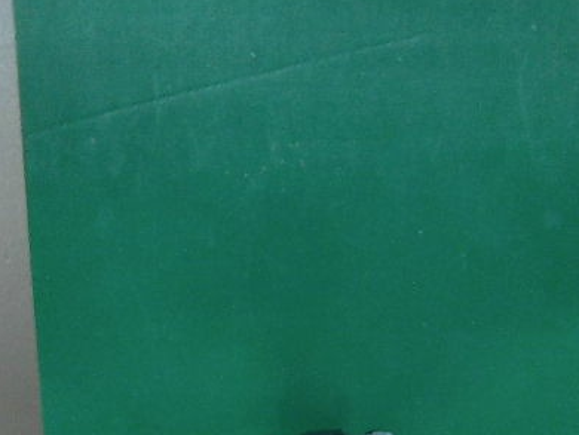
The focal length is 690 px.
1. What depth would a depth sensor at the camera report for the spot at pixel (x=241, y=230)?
6.7 inches
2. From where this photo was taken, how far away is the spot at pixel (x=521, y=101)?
6.9 inches
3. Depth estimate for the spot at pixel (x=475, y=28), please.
6.8 inches
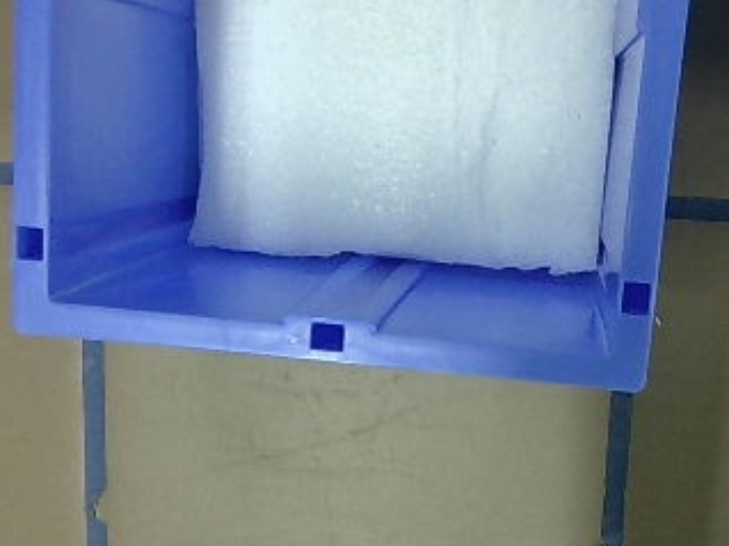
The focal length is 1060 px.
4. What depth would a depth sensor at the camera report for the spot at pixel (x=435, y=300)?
15.1 inches
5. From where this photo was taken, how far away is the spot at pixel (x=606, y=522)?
18.5 inches
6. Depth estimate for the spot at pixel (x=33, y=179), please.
13.5 inches
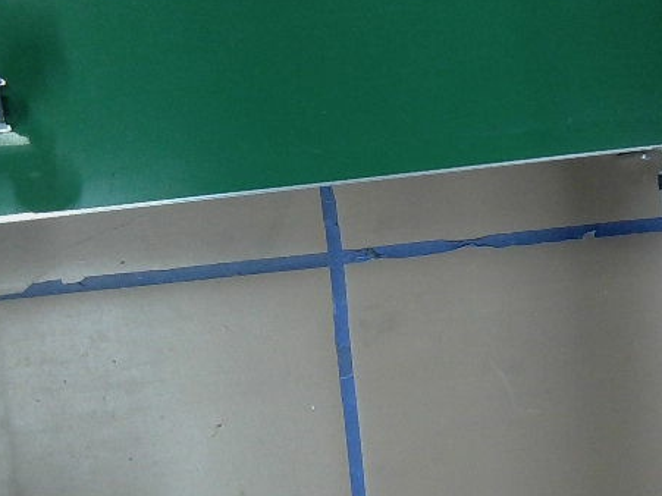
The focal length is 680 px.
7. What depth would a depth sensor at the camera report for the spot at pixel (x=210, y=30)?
15.8 inches
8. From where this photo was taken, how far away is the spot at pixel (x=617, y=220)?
18.7 inches
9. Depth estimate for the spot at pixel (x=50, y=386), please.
18.8 inches
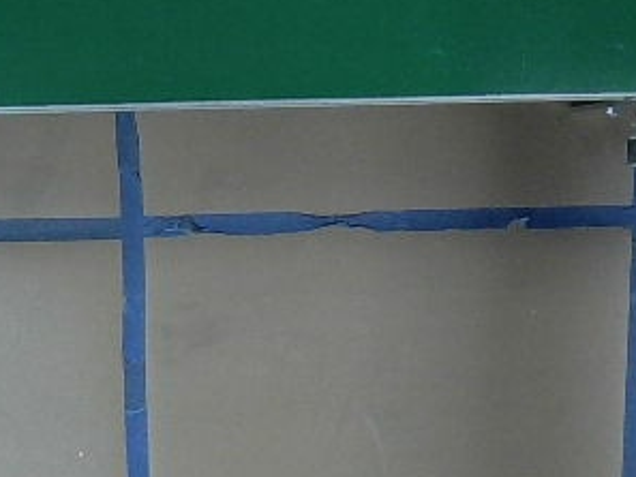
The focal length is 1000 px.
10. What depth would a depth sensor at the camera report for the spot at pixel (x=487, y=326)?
18.7 inches
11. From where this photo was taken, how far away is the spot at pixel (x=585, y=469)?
19.2 inches
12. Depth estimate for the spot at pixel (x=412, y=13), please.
15.3 inches
